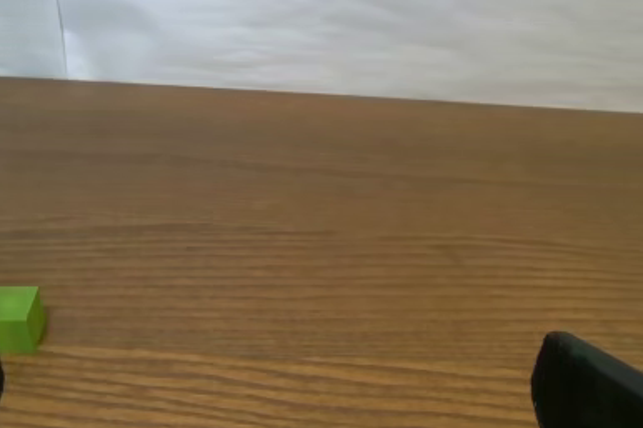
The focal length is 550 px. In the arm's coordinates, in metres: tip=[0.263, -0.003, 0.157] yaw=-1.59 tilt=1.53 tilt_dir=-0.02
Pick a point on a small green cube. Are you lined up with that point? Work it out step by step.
Small green cube: at (12, 318)
Where the gripper would land, going straight down: below the picture
Gap right in the picture ≈ -0.131 m
Gap up in the picture ≈ 0.141 m
Picture right, in the arm's axes = (cos(yaw), sin(yaw)) = (cos(-1.59), sin(-1.59)) = (-0.019, -1.000)
Picture up, in the arm's axes = (-sin(yaw), cos(yaw)) = (1.000, -0.019)
Move = gap right × picture right + gap up × picture up = -0.131 × (-0.019, -1.000) + 0.141 × (1.000, -0.019) = (0.143, 0.128) m
Goal = tip + move = (0.263, -0.003) + (0.143, 0.128) = (0.406, 0.125) m
Distance to move = √(0.143² + 0.128²) = 0.192 m
Lined up (within 0.02 m)? 0.192 ≥ 0.02, so no
